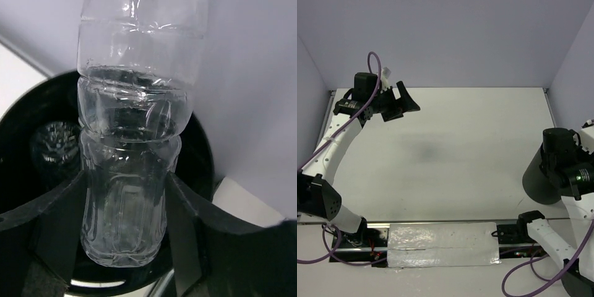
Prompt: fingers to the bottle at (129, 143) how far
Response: The gap from the gripper tips to the bottle at (129, 143) is around 0.022 m.

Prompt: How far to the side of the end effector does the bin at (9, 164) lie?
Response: To be in line with the bin at (9, 164), the fingertips should slide 0.103 m left.

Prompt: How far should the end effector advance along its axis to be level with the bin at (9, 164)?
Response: The fingertips would draw even with the bin at (9, 164) after a forward move of 0.040 m.

